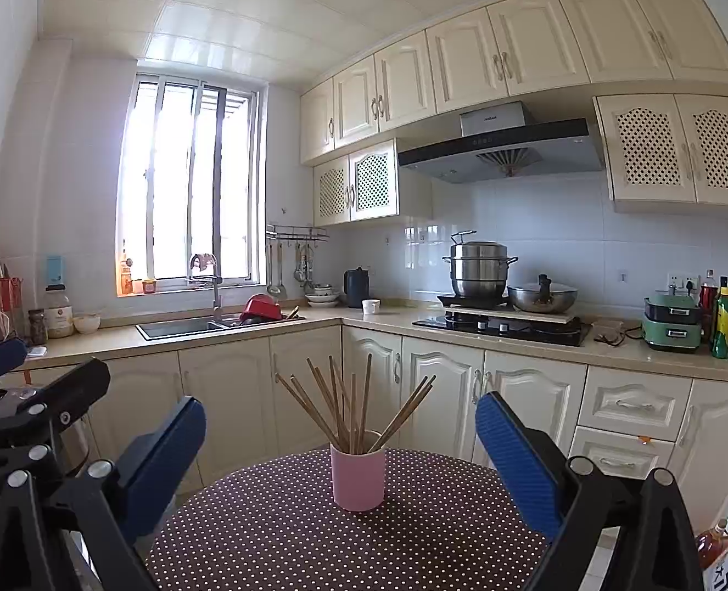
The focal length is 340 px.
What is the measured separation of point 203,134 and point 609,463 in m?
2.93

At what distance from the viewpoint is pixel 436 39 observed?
4.666ft

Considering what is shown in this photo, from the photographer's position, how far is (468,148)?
4.322ft

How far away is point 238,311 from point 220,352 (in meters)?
0.67

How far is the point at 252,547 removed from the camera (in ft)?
1.29

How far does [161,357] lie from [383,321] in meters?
1.11

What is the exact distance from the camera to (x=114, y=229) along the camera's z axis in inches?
59.57

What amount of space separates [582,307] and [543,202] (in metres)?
0.60

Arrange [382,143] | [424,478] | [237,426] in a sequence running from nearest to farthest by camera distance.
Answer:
1. [424,478]
2. [237,426]
3. [382,143]

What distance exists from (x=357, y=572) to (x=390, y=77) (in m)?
2.12

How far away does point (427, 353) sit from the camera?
152.9 cm

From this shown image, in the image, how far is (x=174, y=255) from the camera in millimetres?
1911

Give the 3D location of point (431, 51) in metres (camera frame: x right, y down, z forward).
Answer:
(0.385, -1.318, 1.456)

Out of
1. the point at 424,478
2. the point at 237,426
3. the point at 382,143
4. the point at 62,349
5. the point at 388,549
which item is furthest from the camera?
the point at 382,143

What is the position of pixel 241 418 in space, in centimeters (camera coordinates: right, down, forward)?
(-59.7, 60.7, 150.6)

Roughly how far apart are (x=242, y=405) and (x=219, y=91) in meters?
2.13

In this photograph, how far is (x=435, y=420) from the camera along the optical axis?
59.56 inches

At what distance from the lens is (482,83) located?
4.318ft

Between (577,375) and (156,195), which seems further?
(156,195)

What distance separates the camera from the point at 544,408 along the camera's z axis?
3.729 ft

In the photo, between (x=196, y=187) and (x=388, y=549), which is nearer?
(x=388, y=549)

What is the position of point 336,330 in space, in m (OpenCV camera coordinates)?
(-0.155, 0.198, 1.933)

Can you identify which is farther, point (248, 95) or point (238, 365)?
point (248, 95)
